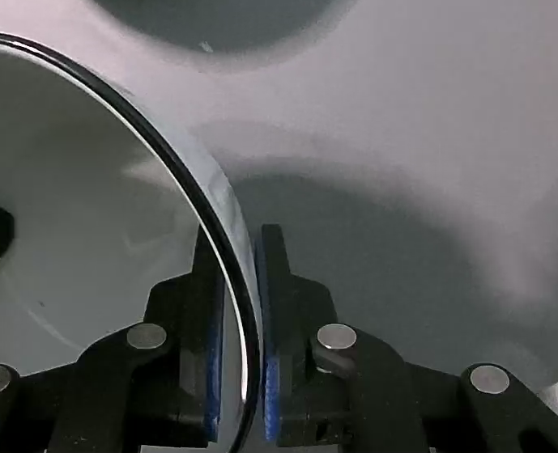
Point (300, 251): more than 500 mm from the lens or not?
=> Nope
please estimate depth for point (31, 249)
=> I'd say 134 mm.
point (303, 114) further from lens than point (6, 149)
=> Yep
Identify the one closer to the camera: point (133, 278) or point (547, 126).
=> Point (133, 278) is the nearer one.
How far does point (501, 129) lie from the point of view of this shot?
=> Looks like 178 mm.
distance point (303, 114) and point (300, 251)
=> Close to 53 mm.
